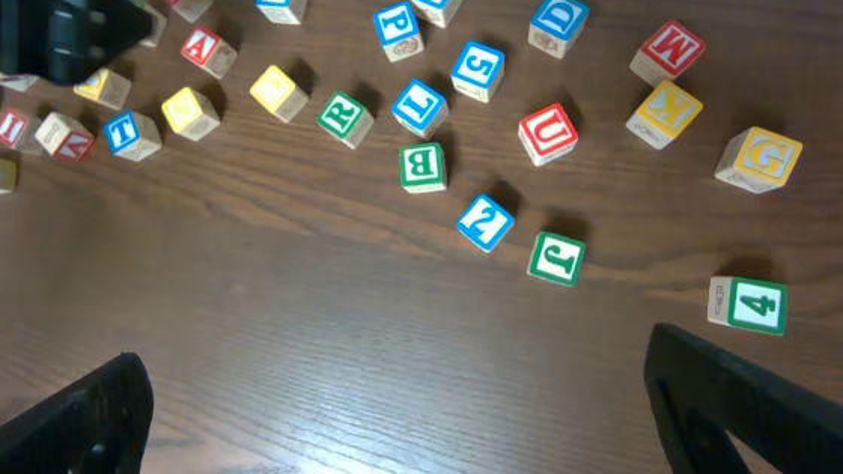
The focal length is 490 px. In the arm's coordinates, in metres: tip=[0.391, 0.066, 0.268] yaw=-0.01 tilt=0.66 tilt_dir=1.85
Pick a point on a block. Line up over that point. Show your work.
Block: pixel (757, 160)
Spot straight below the gripper: (464, 322)
Offset right in the picture ≈ 0.187 m
Offset up in the picture ≈ 0.101 m
Picture right, in the arm's axes = (cos(yaw), sin(yaw)) = (cos(-0.01), sin(-0.01)) = (1.000, -0.010)
Picture up, in the arm's axes = (-sin(yaw), cos(yaw)) = (0.010, 1.000)
Move = offset right * picture right + offset up * picture up = 0.187 * (1.000, -0.010) + 0.101 * (0.010, 1.000) = (0.188, 0.099) m
Target = tip + move = (0.391, 0.066) + (0.188, 0.099) = (0.579, 0.165) m
Distance to move = sqrt(0.188^2 + 0.099^2) = 0.212 m
Lined up already (within 0.02 m)? 0.212 >= 0.02, so no
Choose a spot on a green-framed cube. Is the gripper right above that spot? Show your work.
Green-framed cube: pixel (557, 256)
Spot straight below the gripper: (464, 322)
Offset right in the picture ≈ 0.065 m
Offset up in the picture ≈ 0.044 m
Picture right, in the arm's axes = (cos(yaw), sin(yaw)) = (cos(-0.01), sin(-0.01)) = (1.000, -0.010)
Picture up, in the arm's axes = (-sin(yaw), cos(yaw)) = (0.010, 1.000)
Move = offset right * picture right + offset up * picture up = 0.065 * (1.000, -0.010) + 0.044 * (0.010, 1.000) = (0.065, 0.043) m
Target = tip + move = (0.391, 0.066) + (0.065, 0.043) = (0.456, 0.109) m
Distance to move = sqrt(0.065^2 + 0.043^2) = 0.078 m
Lined up (within 0.02 m)? 0.078 >= 0.02, so no
